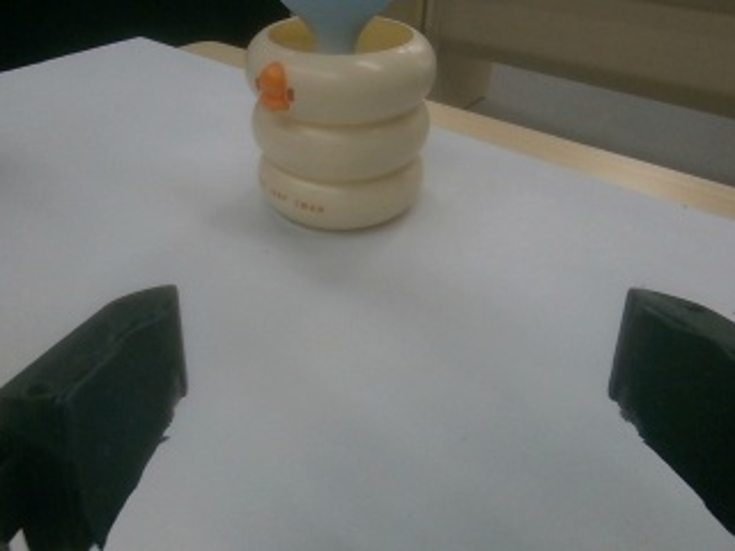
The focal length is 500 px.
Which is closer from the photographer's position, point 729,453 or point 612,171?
point 729,453

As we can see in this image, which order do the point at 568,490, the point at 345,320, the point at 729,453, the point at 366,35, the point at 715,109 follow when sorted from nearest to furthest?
1. the point at 729,453
2. the point at 568,490
3. the point at 345,320
4. the point at 366,35
5. the point at 715,109

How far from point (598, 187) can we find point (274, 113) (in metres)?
0.23

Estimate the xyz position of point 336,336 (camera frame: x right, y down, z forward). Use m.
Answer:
(-0.015, 0.029, 0.236)

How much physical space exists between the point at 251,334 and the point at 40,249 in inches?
5.81

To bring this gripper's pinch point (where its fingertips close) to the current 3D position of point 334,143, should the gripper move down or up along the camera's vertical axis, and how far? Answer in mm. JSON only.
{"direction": "up", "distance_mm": 74}

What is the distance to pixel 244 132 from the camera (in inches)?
16.09

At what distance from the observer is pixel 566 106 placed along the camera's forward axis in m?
2.14

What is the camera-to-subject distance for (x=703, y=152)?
6.190ft

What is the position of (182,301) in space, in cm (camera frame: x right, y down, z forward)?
(-9.4, 1.3, 25.0)

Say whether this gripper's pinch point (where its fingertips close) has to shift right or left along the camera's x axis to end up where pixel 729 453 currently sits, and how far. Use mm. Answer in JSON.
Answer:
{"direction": "right", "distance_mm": 46}

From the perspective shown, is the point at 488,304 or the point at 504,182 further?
the point at 504,182

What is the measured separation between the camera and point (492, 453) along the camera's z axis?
190 mm

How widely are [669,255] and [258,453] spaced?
0.834 ft

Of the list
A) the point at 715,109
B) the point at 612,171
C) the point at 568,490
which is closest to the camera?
the point at 568,490

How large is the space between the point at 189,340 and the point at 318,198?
10.3cm

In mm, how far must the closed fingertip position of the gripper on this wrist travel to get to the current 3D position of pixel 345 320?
133

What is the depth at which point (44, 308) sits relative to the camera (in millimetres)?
242

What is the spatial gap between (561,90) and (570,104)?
7.1 cm

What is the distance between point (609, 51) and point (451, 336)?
155.8 cm

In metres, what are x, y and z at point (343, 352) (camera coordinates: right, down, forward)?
(-0.011, 0.035, 0.227)

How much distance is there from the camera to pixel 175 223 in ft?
0.99

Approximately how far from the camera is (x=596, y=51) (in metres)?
1.49

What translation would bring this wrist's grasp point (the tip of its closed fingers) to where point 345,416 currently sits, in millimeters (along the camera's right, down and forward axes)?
(-14, 50, 89)

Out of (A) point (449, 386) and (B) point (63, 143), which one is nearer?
(A) point (449, 386)

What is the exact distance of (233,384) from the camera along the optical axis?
21.1cm

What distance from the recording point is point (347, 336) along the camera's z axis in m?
0.24
